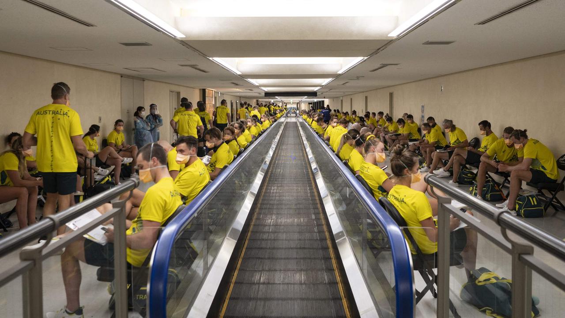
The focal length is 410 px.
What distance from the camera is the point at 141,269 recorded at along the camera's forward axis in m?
2.94

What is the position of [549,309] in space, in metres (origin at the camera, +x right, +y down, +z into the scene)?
(1.05, 0.59, 1.62)

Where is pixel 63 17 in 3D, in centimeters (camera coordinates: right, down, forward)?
(-296, -192, 558)

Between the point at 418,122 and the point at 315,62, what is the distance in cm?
601

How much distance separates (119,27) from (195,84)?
1405 centimetres

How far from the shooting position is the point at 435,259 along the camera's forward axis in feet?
10.2

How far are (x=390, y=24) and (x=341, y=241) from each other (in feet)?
14.0

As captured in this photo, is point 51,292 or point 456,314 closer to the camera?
point 51,292

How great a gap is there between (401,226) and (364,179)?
1.78 m

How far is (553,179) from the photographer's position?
7.47m

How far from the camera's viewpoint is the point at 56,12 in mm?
5316

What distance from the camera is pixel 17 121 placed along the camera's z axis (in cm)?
855

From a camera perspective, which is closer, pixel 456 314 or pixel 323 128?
pixel 456 314

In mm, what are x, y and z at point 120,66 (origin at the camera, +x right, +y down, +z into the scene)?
(-4521, -2590, 11492)

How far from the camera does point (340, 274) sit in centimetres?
460

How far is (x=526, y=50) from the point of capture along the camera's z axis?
8.38 metres

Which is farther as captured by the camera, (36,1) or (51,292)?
(36,1)

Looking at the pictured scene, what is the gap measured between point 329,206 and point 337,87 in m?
17.1

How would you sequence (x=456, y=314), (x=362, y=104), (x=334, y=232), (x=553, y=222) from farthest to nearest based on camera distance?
(x=362, y=104) → (x=553, y=222) → (x=334, y=232) → (x=456, y=314)

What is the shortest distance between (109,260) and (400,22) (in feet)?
20.6

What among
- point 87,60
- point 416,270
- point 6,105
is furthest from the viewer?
point 87,60

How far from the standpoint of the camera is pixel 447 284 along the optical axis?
2.50m

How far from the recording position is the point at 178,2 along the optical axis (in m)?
7.22
